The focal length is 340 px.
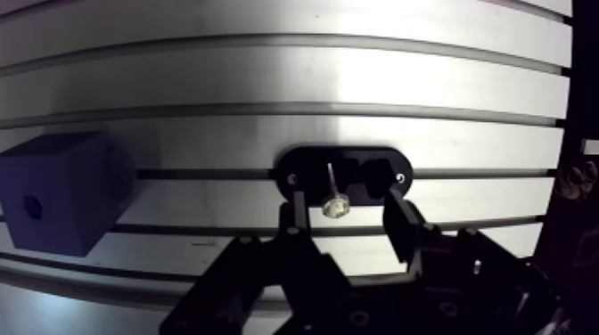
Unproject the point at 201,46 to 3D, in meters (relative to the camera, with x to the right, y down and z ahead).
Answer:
(-0.062, -0.090, 0.232)

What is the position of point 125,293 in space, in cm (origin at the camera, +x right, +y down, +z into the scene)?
(-16.1, 12.2, 29.7)

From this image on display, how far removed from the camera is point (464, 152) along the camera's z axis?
0.836 ft

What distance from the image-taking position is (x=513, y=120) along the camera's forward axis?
0.253 metres

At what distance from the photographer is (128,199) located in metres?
0.257

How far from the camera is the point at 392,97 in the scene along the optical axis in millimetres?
240

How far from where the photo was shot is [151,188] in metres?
0.262

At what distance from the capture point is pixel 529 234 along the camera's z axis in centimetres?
28.4

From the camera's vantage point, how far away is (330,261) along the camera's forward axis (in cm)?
10.9

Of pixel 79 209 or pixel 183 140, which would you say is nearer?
pixel 79 209

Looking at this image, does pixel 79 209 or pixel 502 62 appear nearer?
pixel 79 209

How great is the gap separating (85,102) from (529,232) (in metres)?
0.432

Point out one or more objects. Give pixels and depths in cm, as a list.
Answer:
- table [266,79]: 23.6 cm
- block [61,192]: 18.8 cm
- black holder [303,167]: 24.7 cm
- bolt [334,207]: 21.0 cm

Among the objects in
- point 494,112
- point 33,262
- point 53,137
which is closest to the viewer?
point 53,137

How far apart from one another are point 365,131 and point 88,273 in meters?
0.295

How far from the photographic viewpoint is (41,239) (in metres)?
0.199

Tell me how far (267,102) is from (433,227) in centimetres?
15.6

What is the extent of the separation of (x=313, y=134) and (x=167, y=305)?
0.682 feet
